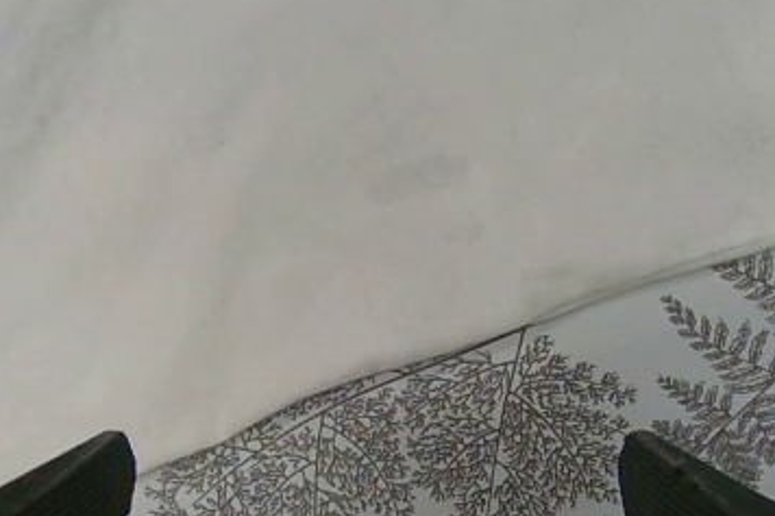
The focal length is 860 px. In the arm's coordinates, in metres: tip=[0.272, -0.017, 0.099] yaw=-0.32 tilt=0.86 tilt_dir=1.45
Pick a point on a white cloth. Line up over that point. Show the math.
White cloth: at (155, 127)
Spot straight below the gripper: (451, 403)
Gap right in the image: about -0.087 m
Gap up in the image: about 0.079 m
Image right, in the arm's axes = (cos(yaw), sin(yaw)) = (cos(-0.32), sin(-0.32)) = (0.949, -0.315)
Image up, in the arm's axes = (-sin(yaw), cos(yaw)) = (0.315, 0.949)
Move = gap right * image right + gap up * image up = -0.087 * (0.949, -0.315) + 0.079 * (0.315, 0.949) = (-0.058, 0.102) m
Target = tip + move = (0.272, -0.017) + (-0.058, 0.102) = (0.214, 0.085) m
Distance to move = sqrt((-0.058)^2 + 0.102^2) = 0.117 m
Lined up before the move (within 0.02 m)? 0.117 >= 0.02, so no
